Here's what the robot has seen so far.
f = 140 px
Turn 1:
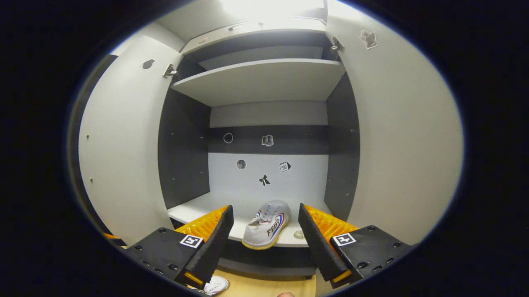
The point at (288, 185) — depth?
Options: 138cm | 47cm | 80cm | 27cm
47cm
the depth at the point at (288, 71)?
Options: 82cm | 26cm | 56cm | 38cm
26cm
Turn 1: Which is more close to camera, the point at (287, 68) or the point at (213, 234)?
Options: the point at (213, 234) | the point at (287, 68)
the point at (213, 234)
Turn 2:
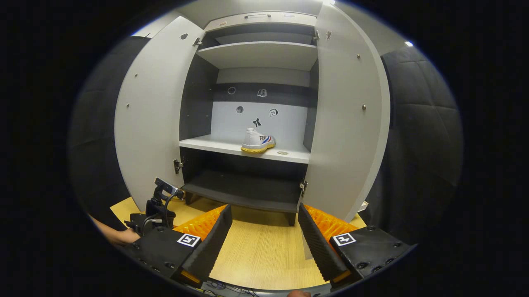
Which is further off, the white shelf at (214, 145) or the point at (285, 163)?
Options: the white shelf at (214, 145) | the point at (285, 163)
the point at (285, 163)
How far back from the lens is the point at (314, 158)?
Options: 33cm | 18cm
33cm
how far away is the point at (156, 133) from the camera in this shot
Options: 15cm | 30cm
30cm
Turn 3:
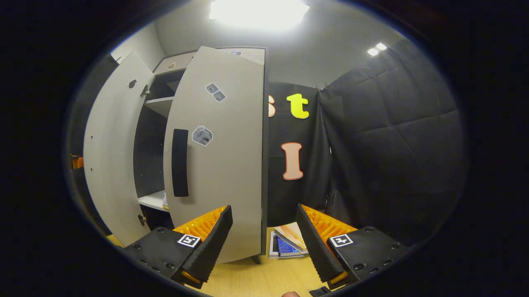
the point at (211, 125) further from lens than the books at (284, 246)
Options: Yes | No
No
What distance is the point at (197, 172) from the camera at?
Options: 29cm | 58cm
29cm
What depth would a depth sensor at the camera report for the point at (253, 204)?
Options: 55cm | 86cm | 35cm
35cm
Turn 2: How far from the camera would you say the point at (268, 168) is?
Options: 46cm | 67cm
67cm
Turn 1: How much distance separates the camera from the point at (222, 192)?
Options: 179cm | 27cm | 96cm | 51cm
51cm
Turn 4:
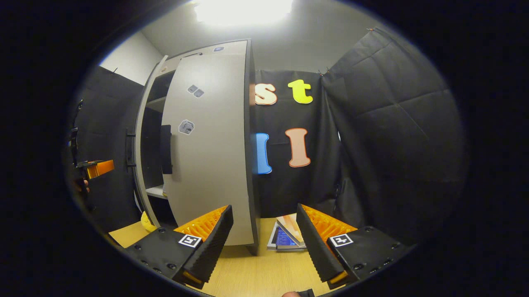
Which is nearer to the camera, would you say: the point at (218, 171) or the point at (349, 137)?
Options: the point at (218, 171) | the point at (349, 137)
the point at (218, 171)
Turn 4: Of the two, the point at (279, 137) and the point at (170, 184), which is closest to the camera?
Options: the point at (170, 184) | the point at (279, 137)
the point at (170, 184)
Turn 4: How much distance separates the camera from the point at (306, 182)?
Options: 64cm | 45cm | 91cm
91cm
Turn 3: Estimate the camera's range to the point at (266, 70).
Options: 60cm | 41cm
41cm
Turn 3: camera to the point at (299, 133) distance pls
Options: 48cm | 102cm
102cm
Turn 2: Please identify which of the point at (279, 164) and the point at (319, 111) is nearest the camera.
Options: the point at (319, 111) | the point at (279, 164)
the point at (319, 111)
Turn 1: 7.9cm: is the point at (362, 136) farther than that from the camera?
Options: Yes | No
Yes
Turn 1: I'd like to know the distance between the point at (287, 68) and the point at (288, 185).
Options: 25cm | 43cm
43cm
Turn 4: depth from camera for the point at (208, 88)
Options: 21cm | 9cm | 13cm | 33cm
33cm
